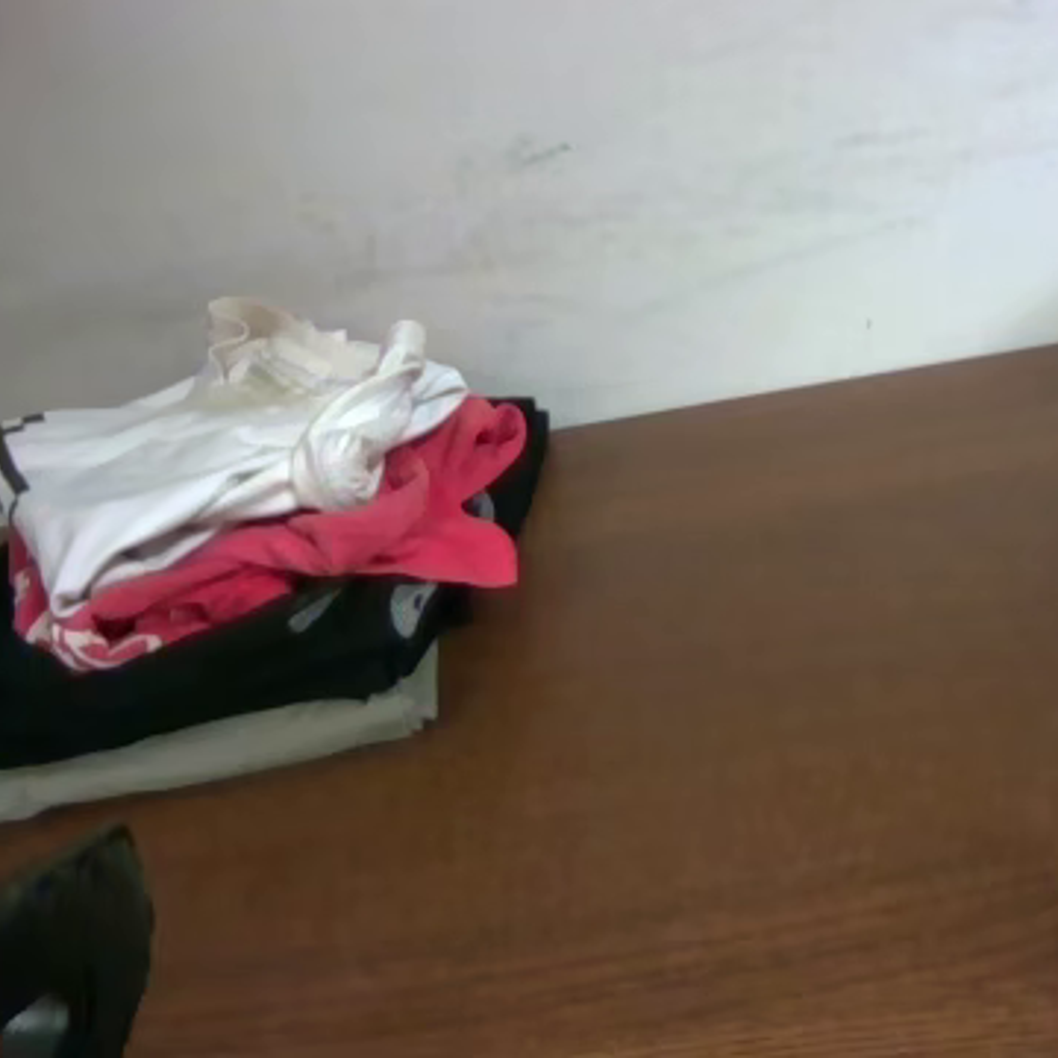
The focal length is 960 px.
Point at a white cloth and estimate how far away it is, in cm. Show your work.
Position in the image: (257, 442)
Edge pixels: (30, 549), (421, 327)
Apparent size = sqrt((421 - 30)^2 + (549 - 327)^2) = 450 px
Real size: about 18.3 cm
Distance = focal length * real size / apparent size = 960 * 18.3 / 450 = 39.0 cm
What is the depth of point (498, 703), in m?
0.396
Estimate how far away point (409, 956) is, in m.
0.295
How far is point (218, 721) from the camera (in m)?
0.382
